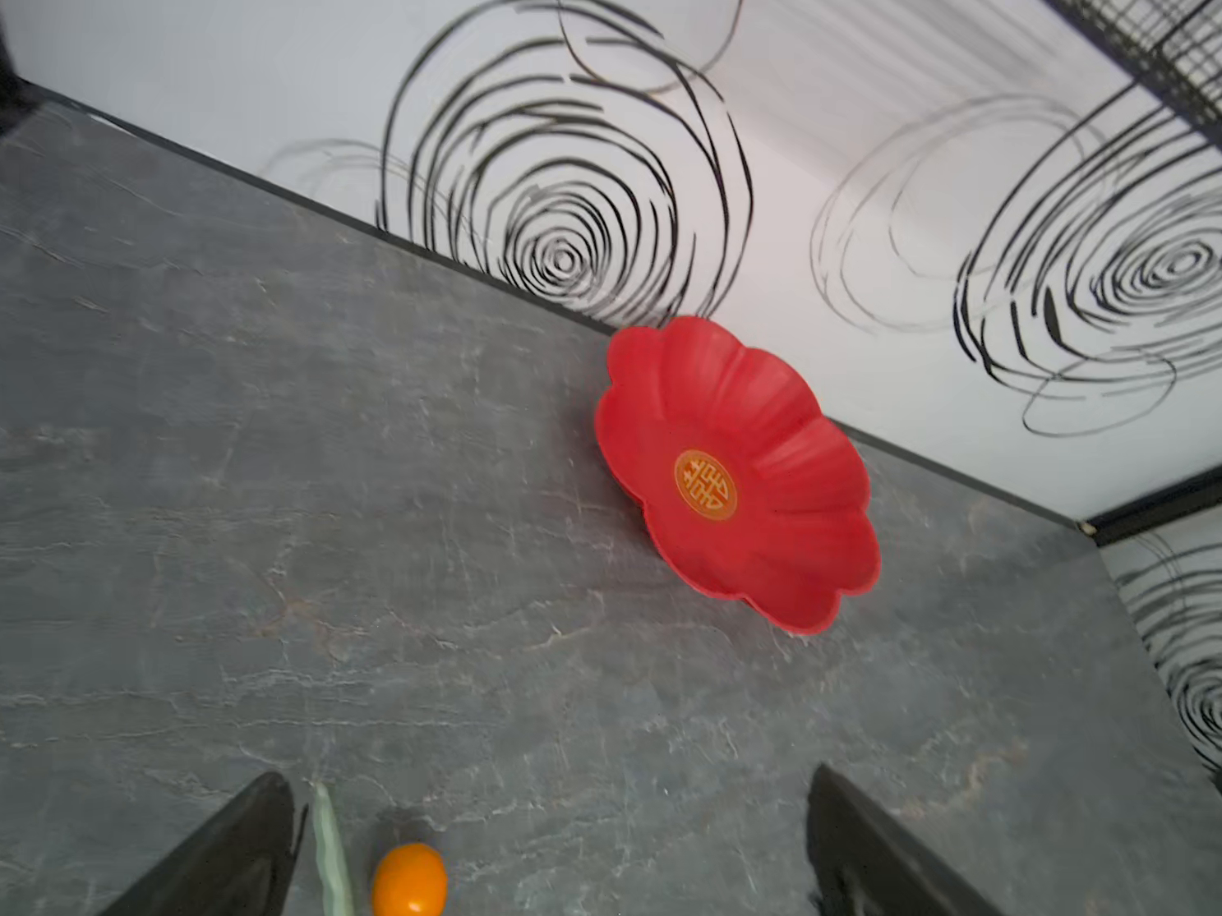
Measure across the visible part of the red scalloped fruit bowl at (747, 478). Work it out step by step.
Real size ≈ 24.3 cm
Opposite edges: (628, 328), (838, 608)
Size in the image = √((838 - 628)² + (608 - 328)²) = 350 px
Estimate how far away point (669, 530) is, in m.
0.416
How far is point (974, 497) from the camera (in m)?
0.615
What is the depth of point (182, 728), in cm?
25.3
